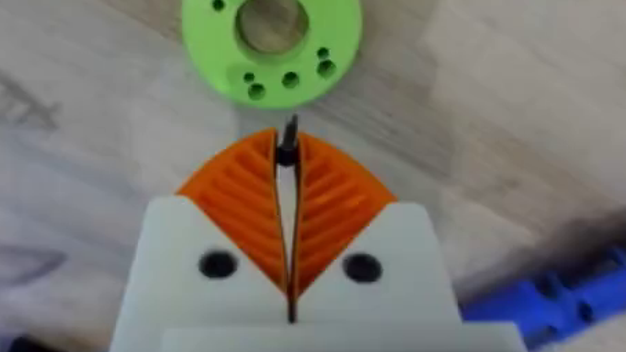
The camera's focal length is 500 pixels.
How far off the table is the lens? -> 271 millimeters
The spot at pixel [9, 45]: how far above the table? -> 0 millimeters
